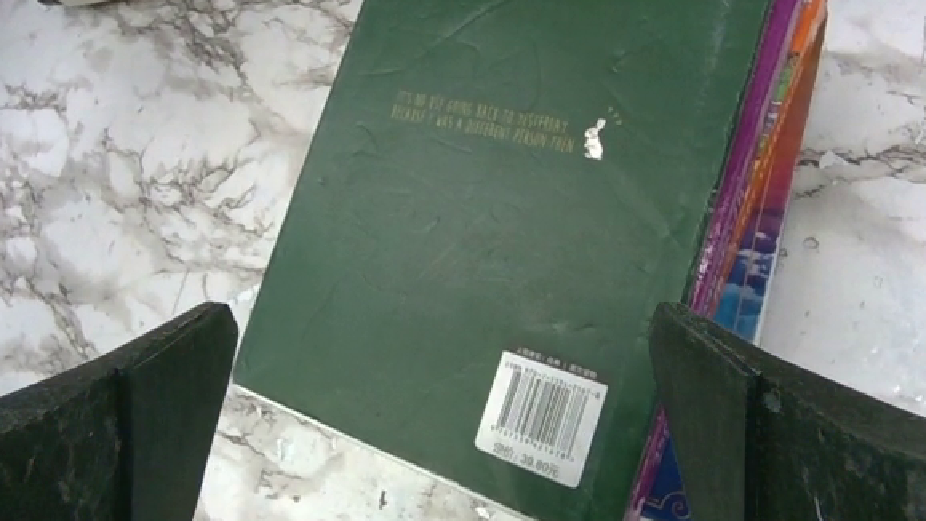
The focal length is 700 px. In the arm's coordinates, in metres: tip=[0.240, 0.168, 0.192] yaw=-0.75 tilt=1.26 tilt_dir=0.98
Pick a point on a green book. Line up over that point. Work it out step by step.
Green book: at (490, 242)
Spot straight below the gripper: (554, 363)
Gap right in the image: about -0.019 m
Gap up in the image: about 0.041 m
Image right, in the arm's axes = (cos(yaw), sin(yaw)) = (cos(-0.75), sin(-0.75)) = (0.732, -0.682)
Image up, in the arm's axes = (-sin(yaw), cos(yaw)) = (0.682, 0.732)
Move = gap right * image right + gap up * image up = -0.019 * (0.732, -0.682) + 0.041 * (0.682, 0.732) = (0.014, 0.043) m
New position = tip + move = (0.240, 0.168) + (0.014, 0.043) = (0.254, 0.211) m
Length of the move = sqrt(0.014^2 + 0.043^2) = 0.045 m
Lined up before the move (within 0.02 m)? 0.045 >= 0.02, so no
